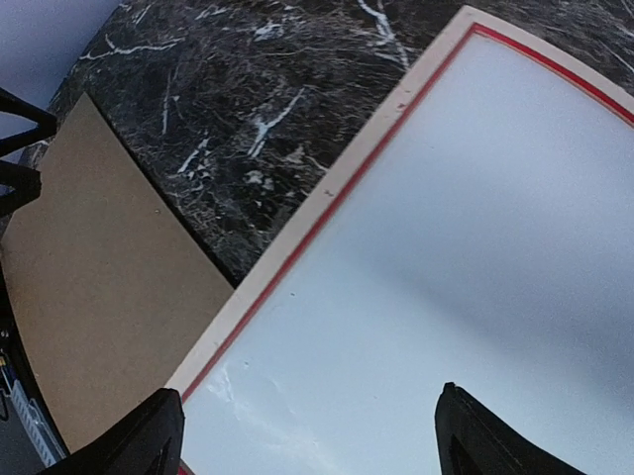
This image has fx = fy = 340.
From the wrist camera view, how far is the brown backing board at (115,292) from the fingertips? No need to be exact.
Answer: Approximately 25 cm
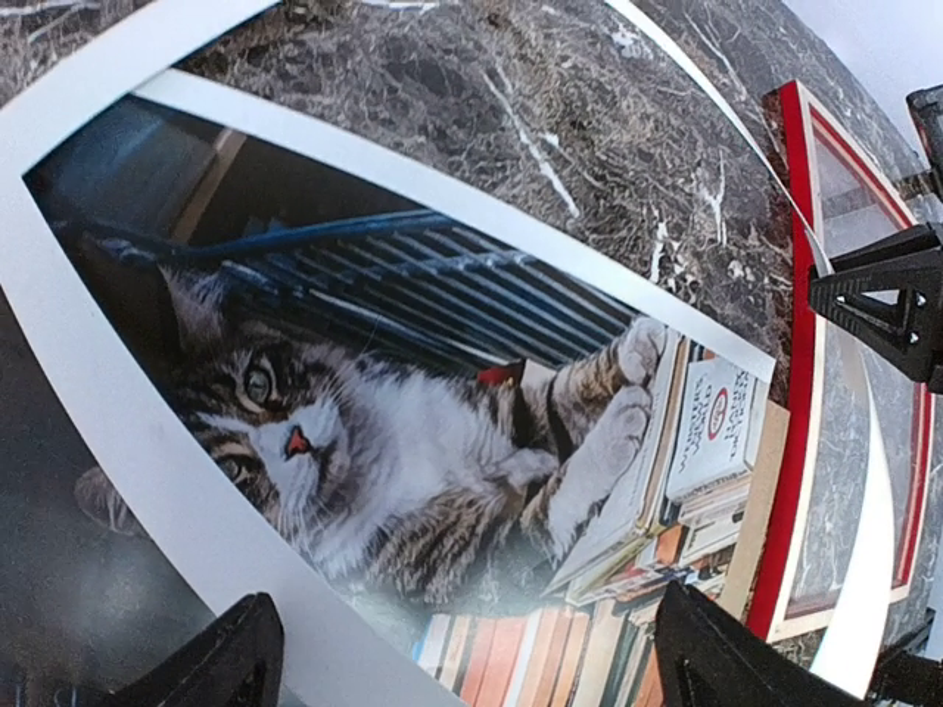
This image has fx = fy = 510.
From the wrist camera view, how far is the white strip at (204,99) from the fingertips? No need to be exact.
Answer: Approximately 20 cm
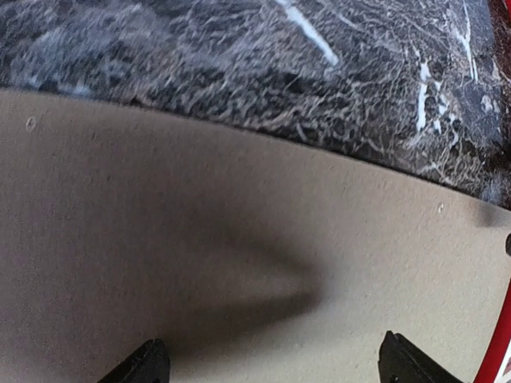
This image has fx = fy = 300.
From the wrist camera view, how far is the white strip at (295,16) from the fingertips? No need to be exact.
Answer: Approximately 13 cm
